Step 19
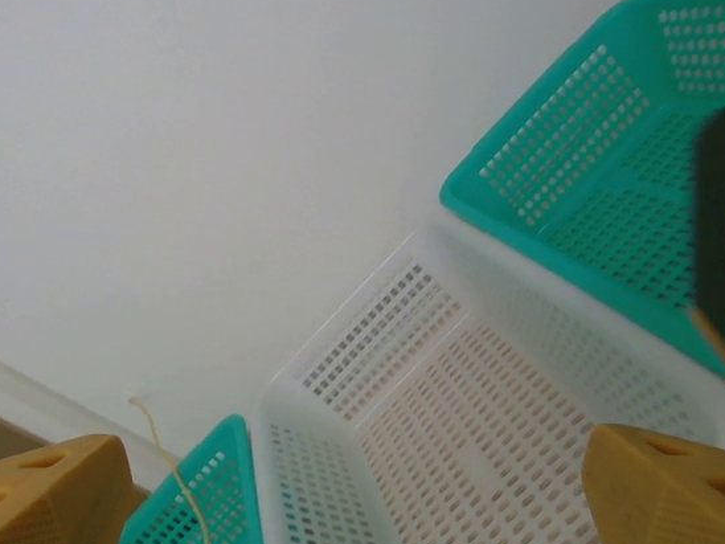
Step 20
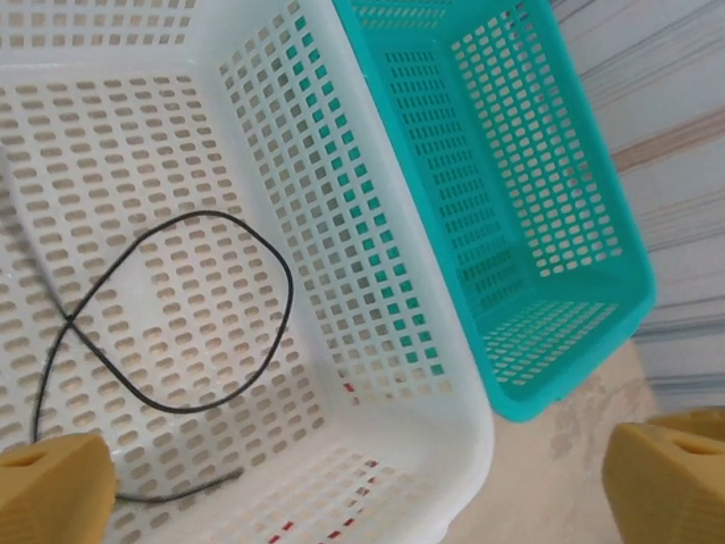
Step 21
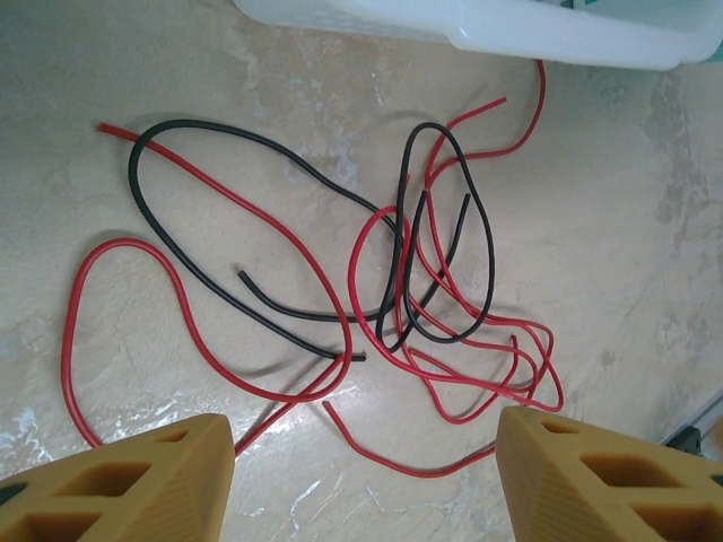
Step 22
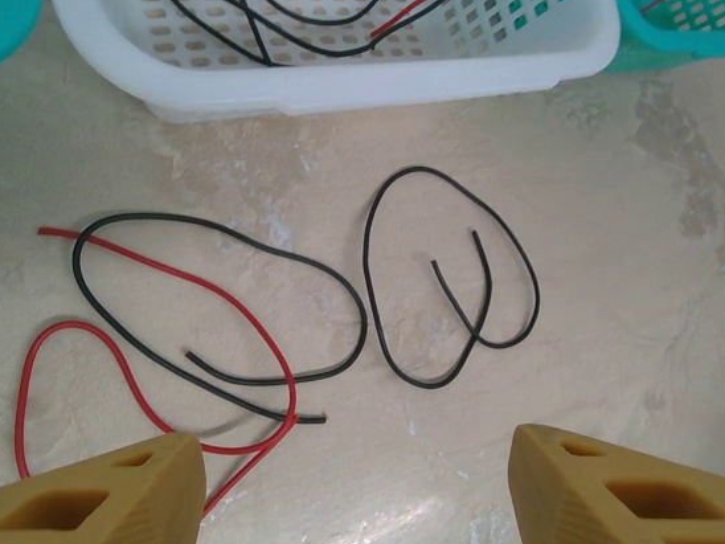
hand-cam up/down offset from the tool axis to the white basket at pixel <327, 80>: up: 5 centimetres
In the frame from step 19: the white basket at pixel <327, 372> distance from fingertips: 42 centimetres
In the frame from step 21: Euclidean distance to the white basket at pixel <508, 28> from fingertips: 12 centimetres
